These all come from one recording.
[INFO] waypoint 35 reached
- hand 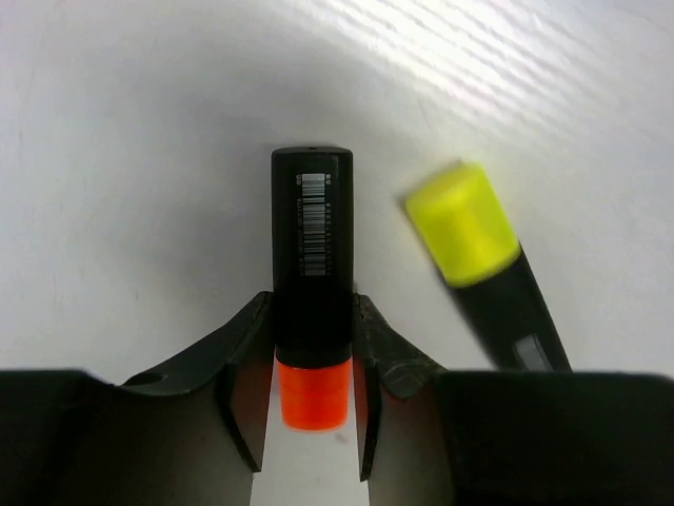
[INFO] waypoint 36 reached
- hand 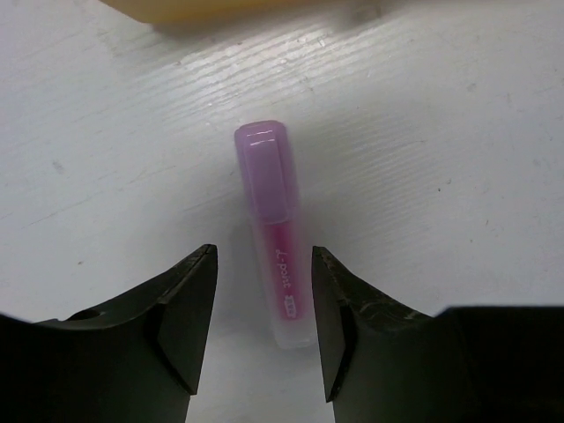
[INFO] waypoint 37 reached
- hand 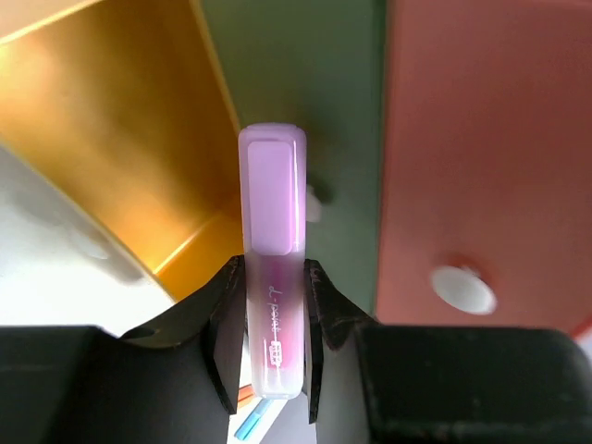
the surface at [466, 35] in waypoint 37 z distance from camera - 7.4 centimeters.
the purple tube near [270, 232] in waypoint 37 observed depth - 13.3 centimeters.
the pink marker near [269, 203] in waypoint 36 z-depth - 15.9 centimeters.
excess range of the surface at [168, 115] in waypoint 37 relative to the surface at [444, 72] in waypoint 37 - 13.8 centimeters.
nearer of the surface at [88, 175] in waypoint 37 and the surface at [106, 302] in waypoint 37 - The surface at [88, 175] in waypoint 37.
